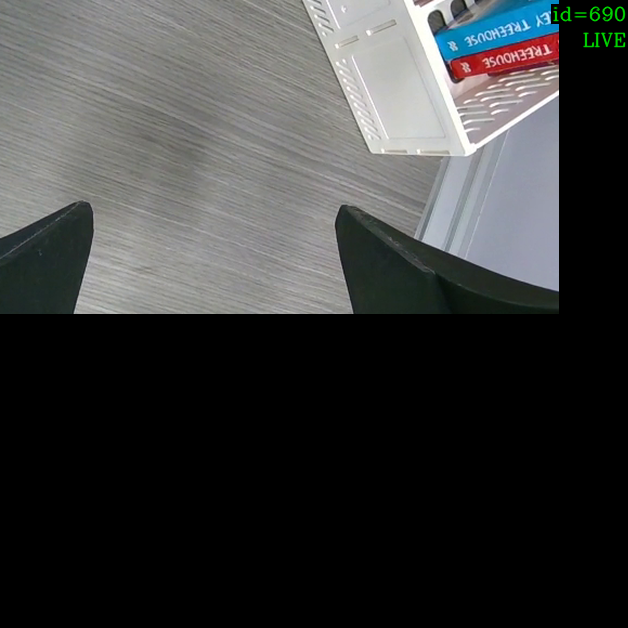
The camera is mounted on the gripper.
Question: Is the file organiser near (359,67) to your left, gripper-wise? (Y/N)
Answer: N

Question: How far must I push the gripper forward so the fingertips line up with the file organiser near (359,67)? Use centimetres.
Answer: 14.2 centimetres

